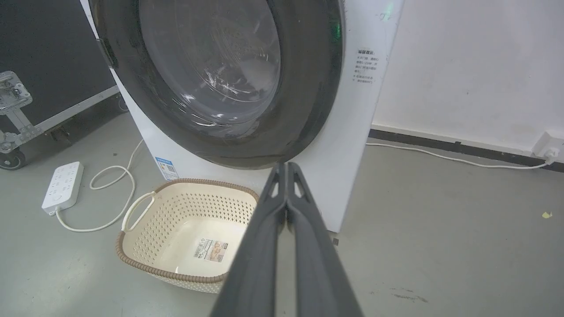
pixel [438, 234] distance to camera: 607 millimetres
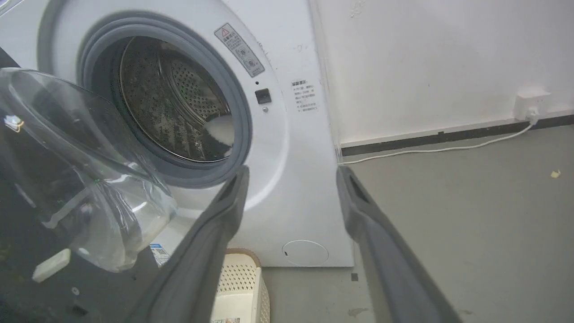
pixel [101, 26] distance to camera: 333 millimetres
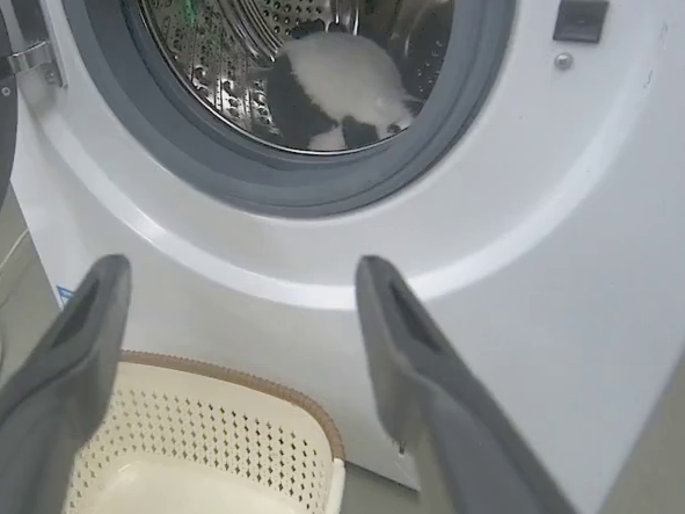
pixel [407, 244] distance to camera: 438 millimetres
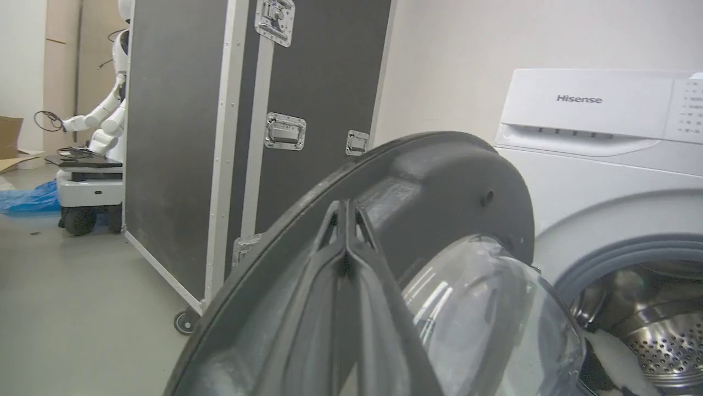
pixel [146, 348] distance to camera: 841 millimetres
